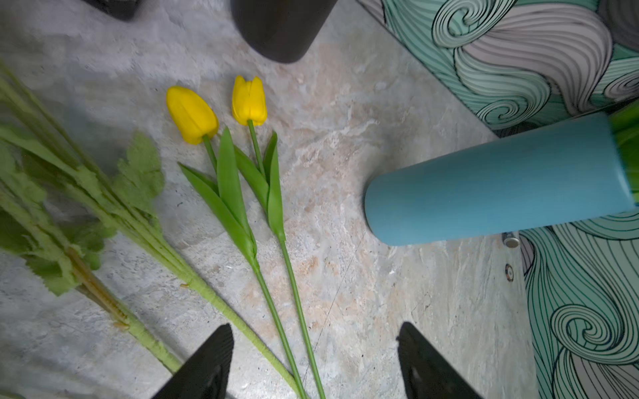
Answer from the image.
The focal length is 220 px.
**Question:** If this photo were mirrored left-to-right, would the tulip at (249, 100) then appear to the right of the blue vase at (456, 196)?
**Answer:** Yes.

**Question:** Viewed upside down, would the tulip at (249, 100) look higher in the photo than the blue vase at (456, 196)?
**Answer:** No.

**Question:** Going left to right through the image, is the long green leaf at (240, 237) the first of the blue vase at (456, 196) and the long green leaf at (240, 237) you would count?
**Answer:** Yes.

